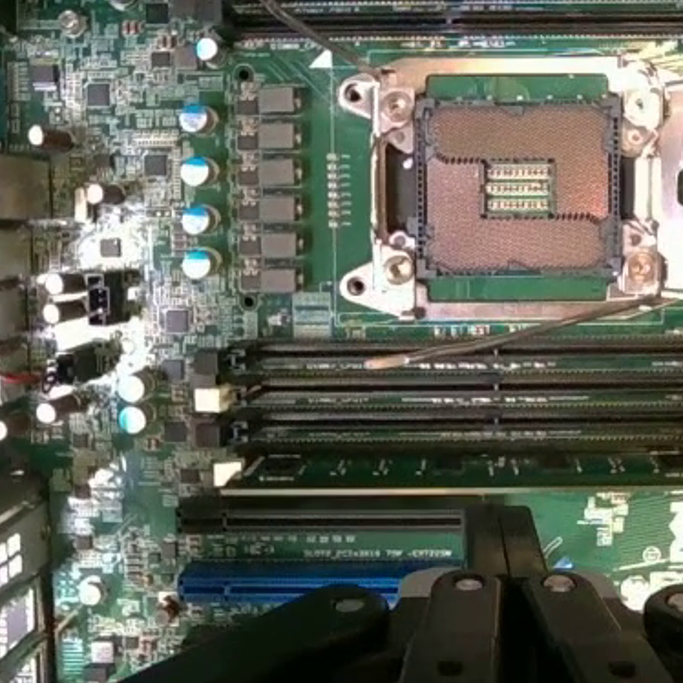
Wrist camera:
Question: What's the actual width across the CPU socket seen at (517, 190) in millimeters?
Answer: 58 mm

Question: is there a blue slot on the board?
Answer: yes, there's a long blue slot near the bottom, partly hidden by the gripper.

Question: i need the depth for the CPU socket seen at (517, 190)
Give it in millimeters.
Answer: 210 mm

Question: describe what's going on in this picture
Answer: a green circuit board fills the view, with an open processor socket at the upper right and rows of long dark slots around it. small chips and round capacitors cover the left side. a black gripper reaches in from the bottom edge.

Question: Estimate the distance from the camera to the object seen at (483, 466). Give it in millimeters.
Answer: 200 mm

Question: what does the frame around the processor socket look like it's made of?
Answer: shiny silver metal

